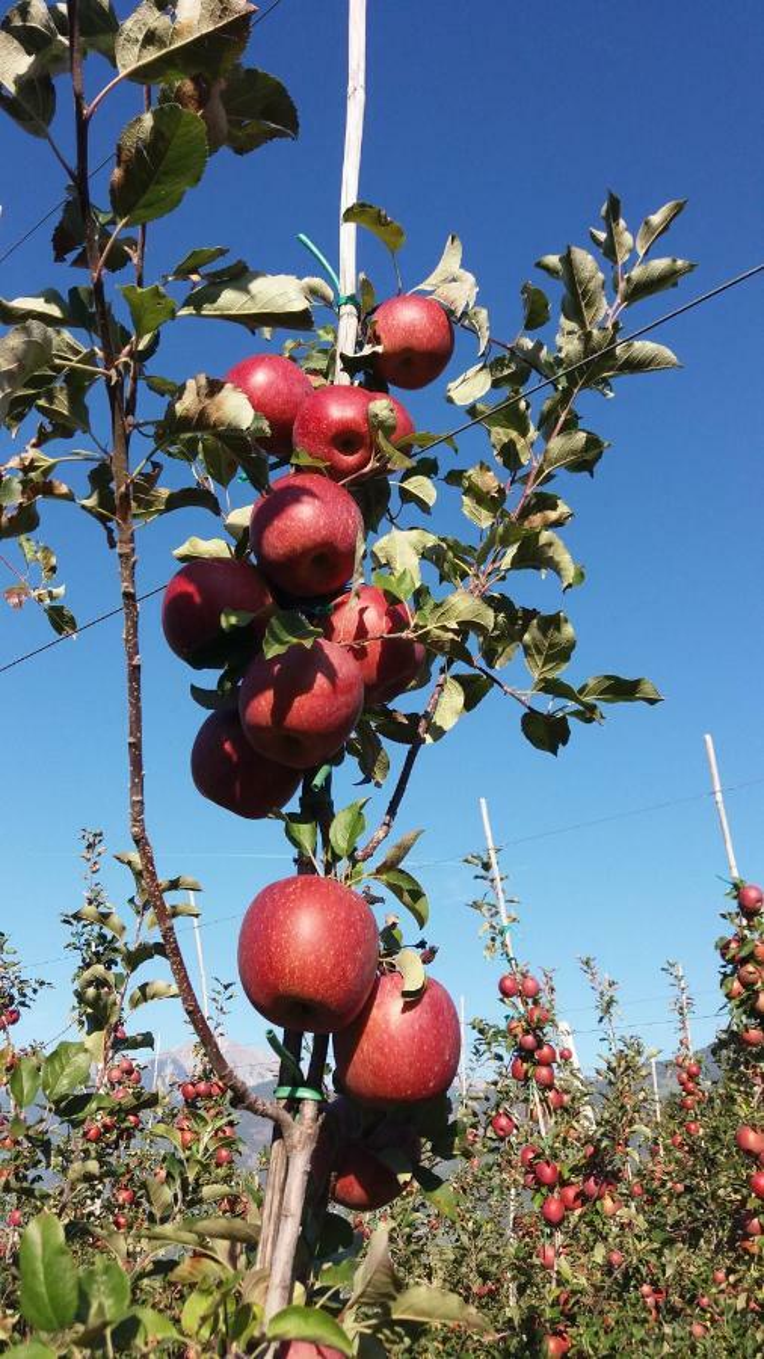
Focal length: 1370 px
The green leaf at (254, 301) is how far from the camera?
77.3 cm
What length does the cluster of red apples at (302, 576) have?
35.2 cm
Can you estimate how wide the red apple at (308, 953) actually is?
8.4 cm
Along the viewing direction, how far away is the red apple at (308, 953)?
81.4 cm
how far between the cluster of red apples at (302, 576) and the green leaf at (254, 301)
18.5 cm
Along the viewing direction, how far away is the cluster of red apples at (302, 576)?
88.4 cm
